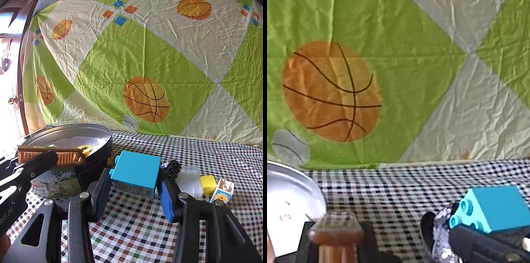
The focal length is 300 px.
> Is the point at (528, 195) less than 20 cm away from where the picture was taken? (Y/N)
N.
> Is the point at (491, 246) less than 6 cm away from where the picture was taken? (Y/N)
N.
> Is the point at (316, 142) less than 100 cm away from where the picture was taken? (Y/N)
Y.
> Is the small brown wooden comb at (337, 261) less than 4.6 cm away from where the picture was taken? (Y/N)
N.
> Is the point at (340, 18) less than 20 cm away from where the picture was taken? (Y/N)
N.
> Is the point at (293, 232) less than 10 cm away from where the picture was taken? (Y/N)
N.
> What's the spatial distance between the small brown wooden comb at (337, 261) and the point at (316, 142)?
It comes to 38.9 cm.
